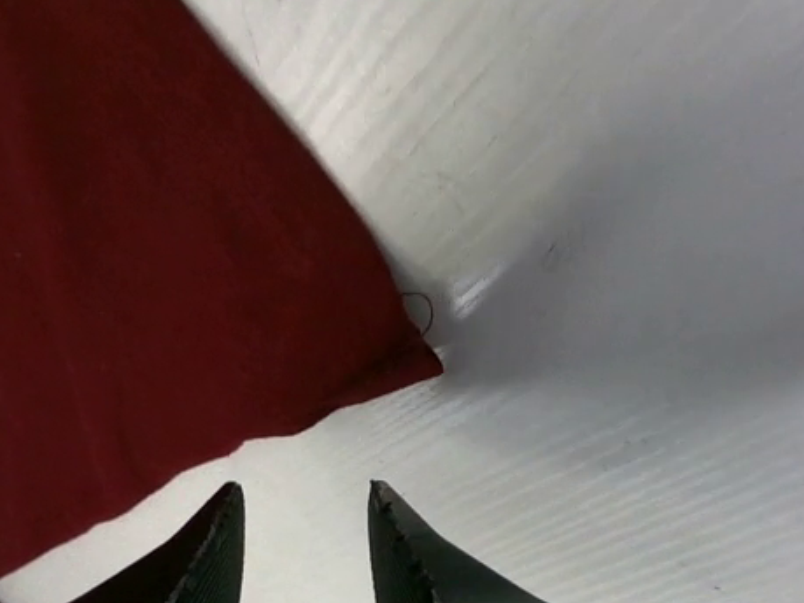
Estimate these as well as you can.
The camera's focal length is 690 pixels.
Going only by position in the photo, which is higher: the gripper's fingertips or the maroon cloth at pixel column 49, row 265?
the maroon cloth at pixel column 49, row 265
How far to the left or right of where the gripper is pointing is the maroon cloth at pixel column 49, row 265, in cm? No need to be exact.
left: 7cm
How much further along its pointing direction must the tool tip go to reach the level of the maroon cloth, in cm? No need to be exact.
6cm
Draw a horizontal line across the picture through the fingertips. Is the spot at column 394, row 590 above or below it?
below
